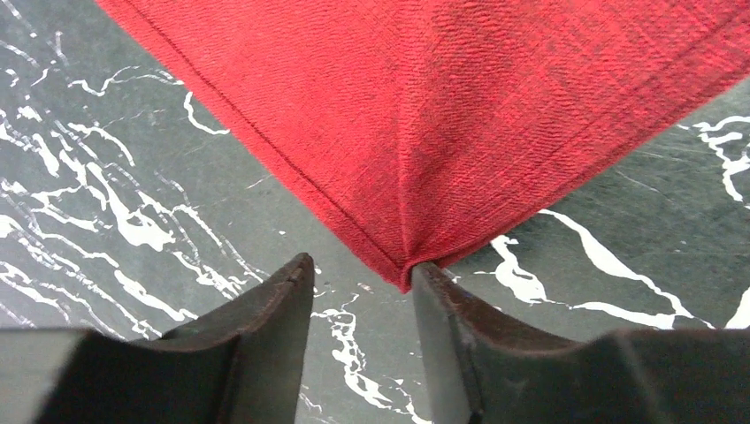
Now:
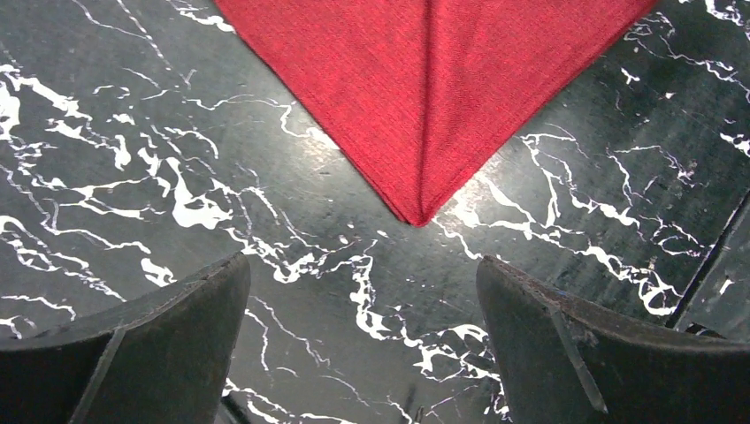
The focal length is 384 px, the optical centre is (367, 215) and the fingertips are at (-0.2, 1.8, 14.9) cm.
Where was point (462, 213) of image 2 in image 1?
[508, 277]
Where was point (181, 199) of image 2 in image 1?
[120, 213]
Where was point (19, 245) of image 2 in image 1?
[26, 243]
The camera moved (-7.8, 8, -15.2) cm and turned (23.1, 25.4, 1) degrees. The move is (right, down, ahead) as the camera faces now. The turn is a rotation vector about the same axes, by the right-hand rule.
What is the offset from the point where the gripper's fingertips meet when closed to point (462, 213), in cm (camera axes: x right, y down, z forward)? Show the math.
Same point in image 1: (508, 277)
Lens distortion: small
Without the rotation = (508, 277) rotated by (-23.1, -25.4, -1) degrees = (340, 448)
Disparity in y = 448 - 213 = 235 px
Pixels from centre = 448 - 215 = 233 px
Depth = (focal length × move down - pixels from centre × move ahead) / disparity = (384 × 8 - 233 × (-15.2)) / 235 = (3072 - (-3541.6)) / 235 = 6613.6 / 235 = 28.1 cm
Right of the camera = (x - centre x) × depth / focal length = (462 - 367) × 28.1 / 384 = 7.0 cm
Down from the camera = (y - centre y) × depth / focal length = (213 - 215) × 28.1 / 384 = -0.1 cm
From the fingertips = (right, down, depth) - fingertips = (7.0, -0.1, 28.1) - (-0.2, 1.8, 14.9) = (7.2, -1.9, 13.2) cm
Between the fingers? no
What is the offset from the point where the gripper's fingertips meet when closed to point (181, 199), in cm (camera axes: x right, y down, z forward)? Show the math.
Same point in image 1: (120, 213)
Lens distortion: small
Without the rotation = (120, 213) rotated by (-23.1, -25.4, -1) degrees = (-320, 445)
Disparity in x = -320 - 181 = -501 px
Pixels from centre = -320 - 367 = -687 px
Depth = (focal length × move right - pixels from centre × move ahead) / disparity = (384 × (-7.8) - (-687) × (-15.2)) / (-501) = (-2995.2 - 10442.4) / (-501) = -13437.6 / (-501) = 26.8 cm
Right of the camera ≈ -13.1 cm
Down from the camera ≈ -1.2 cm
From the fingertips = (right, down, depth) - fingertips = (-13.1, -1.2, 26.8) - (-0.2, 1.8, 14.9) = (-12.9, -3.0, 11.9) cm
Between the fingers? no
